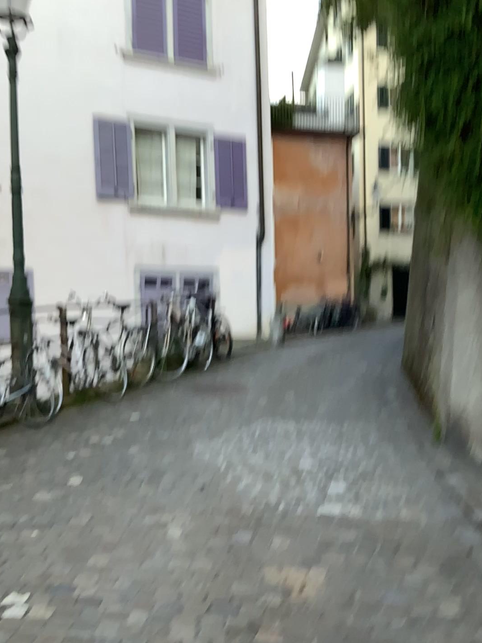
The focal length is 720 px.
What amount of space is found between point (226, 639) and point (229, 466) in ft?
7.47

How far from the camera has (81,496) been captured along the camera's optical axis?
13.8 ft

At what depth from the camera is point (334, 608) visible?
111 inches

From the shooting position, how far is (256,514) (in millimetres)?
3933

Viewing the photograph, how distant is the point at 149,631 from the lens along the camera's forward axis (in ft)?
8.56

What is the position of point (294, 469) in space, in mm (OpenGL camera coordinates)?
(353, -988, -4743)

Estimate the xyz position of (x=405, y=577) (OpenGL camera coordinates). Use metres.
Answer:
(0.72, -1.13, -3.11)

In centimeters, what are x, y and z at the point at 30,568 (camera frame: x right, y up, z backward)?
(-93, -109, -318)

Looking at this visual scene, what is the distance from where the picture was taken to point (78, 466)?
4.87 meters

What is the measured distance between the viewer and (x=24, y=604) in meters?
2.82

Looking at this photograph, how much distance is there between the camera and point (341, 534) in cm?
363

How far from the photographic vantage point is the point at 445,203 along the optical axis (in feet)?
15.5

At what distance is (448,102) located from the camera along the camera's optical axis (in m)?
4.72
